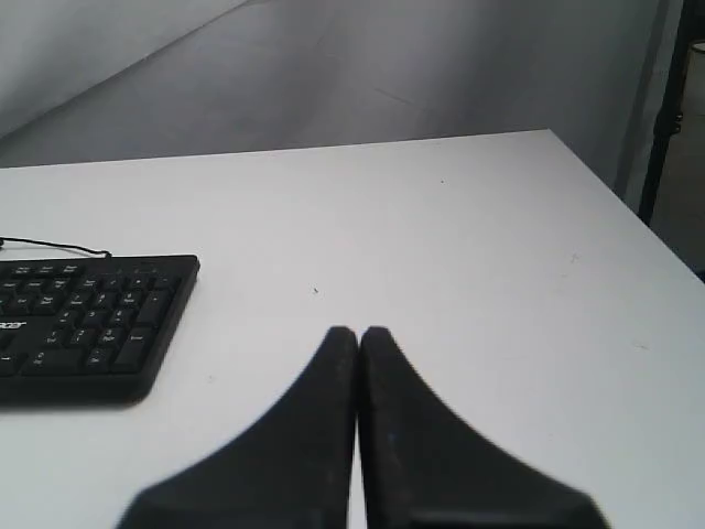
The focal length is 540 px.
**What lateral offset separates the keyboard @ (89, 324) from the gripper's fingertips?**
18.2 cm to the left, approximately.

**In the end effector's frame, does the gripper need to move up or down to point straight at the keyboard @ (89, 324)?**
Go down.

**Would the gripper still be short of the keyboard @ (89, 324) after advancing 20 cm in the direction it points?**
yep

